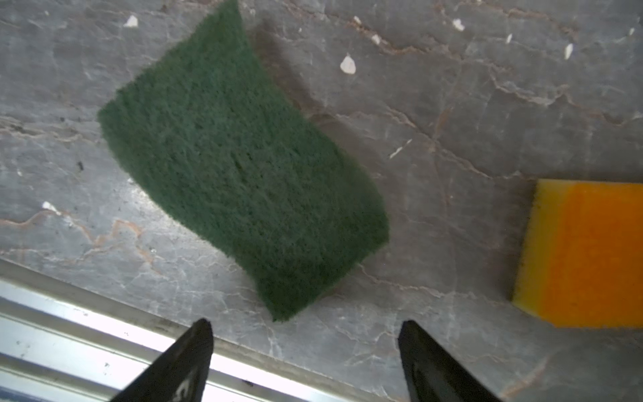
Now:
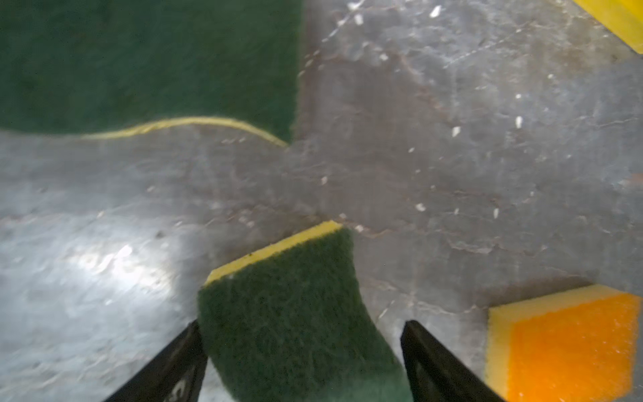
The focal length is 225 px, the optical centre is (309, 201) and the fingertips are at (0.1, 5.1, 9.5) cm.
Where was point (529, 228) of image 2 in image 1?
[618, 83]
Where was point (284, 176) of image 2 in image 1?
out of view
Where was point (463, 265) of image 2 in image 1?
[510, 115]
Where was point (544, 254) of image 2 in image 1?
[635, 125]
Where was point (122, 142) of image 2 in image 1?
out of view
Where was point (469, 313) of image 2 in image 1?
[509, 180]
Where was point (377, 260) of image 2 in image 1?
[395, 84]
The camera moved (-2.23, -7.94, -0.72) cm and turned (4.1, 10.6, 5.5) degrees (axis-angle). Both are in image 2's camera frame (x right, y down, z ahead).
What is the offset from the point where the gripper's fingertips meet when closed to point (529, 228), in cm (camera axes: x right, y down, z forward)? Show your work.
Match in image 1: (618, 83)
Lens distortion: small
Corrected for the turn = (618, 83) rotated by (-4.1, -10.6, -5.5) degrees = (506, 101)
Parallax in y = 101 - 228 = -127 px
Pixels from centre = 101 - 201 = -100 px
Depth = (focal length * move down - pixels from centre * move ahead) / parallax = (225 * (-7.94) - (-100) * (-0.72)) / (-127) = (-1786.5 - 72) / (-127) = -1858.5 / (-127) = 14.6 cm
Right of the camera = (x - centre x) * depth / focal length = (529 - 309) * 14.6 / 225 = 14.3 cm
Down from the camera = (y - centre y) * depth / focal length = (228 - 201) * 14.6 / 225 = 1.8 cm
From the fingertips = (right, down, depth) - fingertips = (14.3, 1.8, 14.6) - (0.1, 5.1, 9.5) = (14.2, -3.3, 5.1) cm
Is that point where the fingertips would close? no
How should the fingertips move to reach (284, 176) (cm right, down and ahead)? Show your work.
Match in image 1: out of view, so can't triangulate
Depth by eye: about 10.9 cm
Right of the camera = (x - centre x) * depth / focal length = (284 - 309) * 10.9 / 225 = -1.2 cm
Down from the camera = (y - centre y) * depth / focal length = (176 - 201) * 10.9 / 225 = -1.2 cm
From the fingertips = (right, down, depth) - fingertips = (-1.2, -1.2, 10.9) - (0.1, 5.1, 9.5) = (-1.3, -6.3, 1.4) cm
Is that point where the fingertips would close? no
